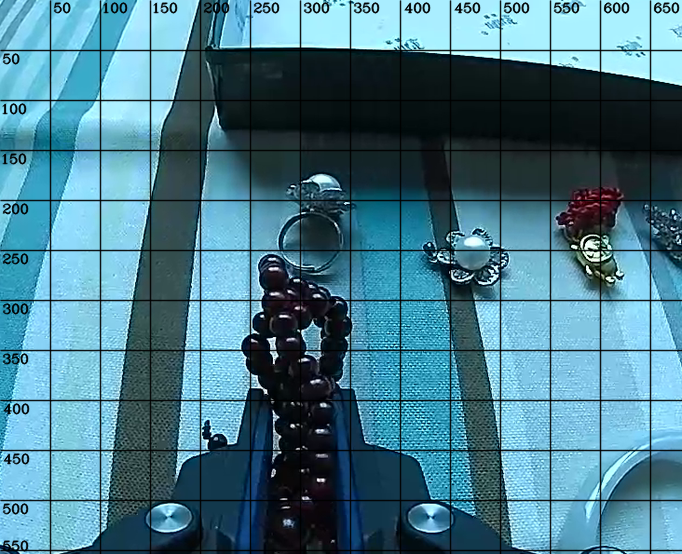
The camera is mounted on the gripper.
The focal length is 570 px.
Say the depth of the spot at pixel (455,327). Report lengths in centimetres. ~16.1 centimeters
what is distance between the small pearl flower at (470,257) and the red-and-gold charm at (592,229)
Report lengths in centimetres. ~4.9 centimeters
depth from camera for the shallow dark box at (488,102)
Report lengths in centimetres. ~18.8 centimeters
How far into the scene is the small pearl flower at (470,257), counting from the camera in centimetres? ~16.8 centimeters
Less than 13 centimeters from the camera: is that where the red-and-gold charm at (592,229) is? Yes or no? no
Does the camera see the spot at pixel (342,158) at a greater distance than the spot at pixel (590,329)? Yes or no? yes
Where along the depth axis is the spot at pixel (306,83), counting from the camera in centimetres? ~18.0 centimeters
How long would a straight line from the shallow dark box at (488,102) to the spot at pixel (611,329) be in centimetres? ~8.6 centimeters
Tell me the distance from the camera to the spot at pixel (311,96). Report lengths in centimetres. ~18.5 centimeters
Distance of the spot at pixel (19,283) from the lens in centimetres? ~16.0 centimeters
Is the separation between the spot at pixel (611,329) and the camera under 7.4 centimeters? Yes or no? no
